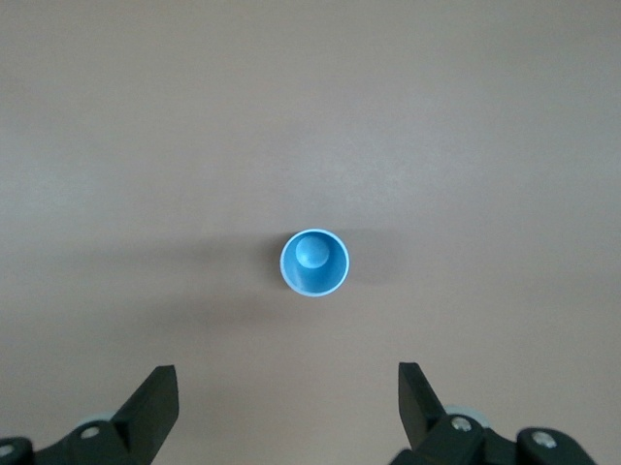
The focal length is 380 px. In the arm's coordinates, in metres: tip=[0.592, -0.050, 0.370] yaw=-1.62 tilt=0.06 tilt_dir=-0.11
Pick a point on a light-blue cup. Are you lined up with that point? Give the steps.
Light-blue cup: at (313, 257)
Where the gripper would land: (302, 260)
Offset right in the image ≈ 0.017 m
Offset up in the image ≈ 0.004 m
Image right, in the arm's axes = (cos(yaw), sin(yaw)) = (cos(-1.62), sin(-1.62)) = (-0.049, -0.999)
Image up, in the arm's axes = (-sin(yaw), cos(yaw)) = (0.999, -0.049)
Move = offset right × image right + offset up × image up = 0.017 × (-0.049, -0.999) + 0.004 × (0.999, -0.049) = (0.003, -0.017) m
Target = tip + move = (0.592, -0.050) + (0.003, -0.017) = (0.595, -0.067) m
Distance to move = √(0.003² + (-0.017)²) = 0.017 m
Lined up (within 0.02 m)? 0.017 < 0.02, so yes
